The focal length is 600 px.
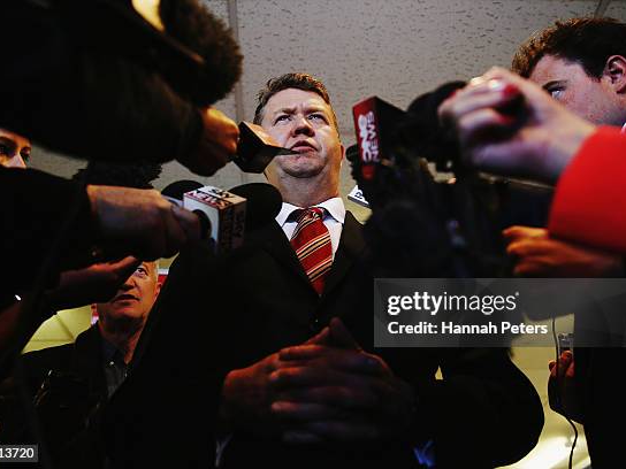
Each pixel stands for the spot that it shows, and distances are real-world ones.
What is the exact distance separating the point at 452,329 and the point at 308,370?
0.99 feet

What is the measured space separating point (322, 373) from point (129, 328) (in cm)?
146

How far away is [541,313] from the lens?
97cm

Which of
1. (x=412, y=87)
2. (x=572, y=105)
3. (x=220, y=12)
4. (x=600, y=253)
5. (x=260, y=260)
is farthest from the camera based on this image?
(x=412, y=87)

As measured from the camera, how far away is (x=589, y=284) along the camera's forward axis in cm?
93

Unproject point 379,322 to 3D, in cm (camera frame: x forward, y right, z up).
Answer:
(125, 14, -18)

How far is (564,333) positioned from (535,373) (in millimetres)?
2393

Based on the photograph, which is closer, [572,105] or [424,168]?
[424,168]

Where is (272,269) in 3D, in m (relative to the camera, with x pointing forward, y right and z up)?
(1.35, -0.09, -0.08)

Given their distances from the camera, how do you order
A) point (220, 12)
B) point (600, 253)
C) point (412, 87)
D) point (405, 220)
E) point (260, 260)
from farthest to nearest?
point (412, 87)
point (220, 12)
point (260, 260)
point (600, 253)
point (405, 220)

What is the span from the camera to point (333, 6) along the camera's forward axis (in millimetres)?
1972

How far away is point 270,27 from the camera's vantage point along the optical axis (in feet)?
6.71

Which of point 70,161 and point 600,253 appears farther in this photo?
point 70,161

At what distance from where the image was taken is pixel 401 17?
203 centimetres

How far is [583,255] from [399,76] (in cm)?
157

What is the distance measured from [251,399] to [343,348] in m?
0.19

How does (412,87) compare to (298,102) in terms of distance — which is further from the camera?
(412,87)

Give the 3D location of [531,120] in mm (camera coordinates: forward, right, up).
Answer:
(690, 249, 130)

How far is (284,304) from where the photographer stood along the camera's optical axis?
1275mm

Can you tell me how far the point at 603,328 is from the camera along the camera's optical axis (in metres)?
1.06

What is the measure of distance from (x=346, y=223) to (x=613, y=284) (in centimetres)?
67

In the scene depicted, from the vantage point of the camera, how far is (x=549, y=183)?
27.7 inches

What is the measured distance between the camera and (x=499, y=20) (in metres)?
2.07
